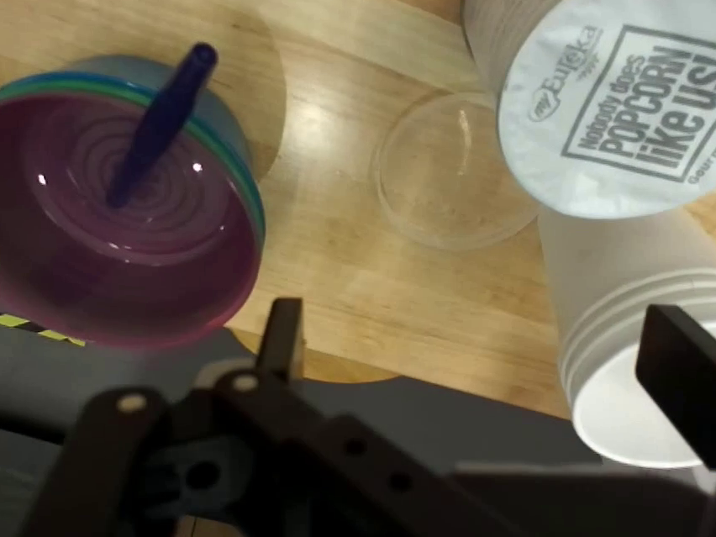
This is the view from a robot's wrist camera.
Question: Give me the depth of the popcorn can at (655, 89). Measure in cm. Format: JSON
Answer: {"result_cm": 15.9}

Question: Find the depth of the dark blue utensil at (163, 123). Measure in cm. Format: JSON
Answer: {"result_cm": 17.4}

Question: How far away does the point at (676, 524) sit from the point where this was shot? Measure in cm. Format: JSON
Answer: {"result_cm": 8.5}

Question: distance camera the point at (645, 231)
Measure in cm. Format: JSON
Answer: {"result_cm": 22.3}

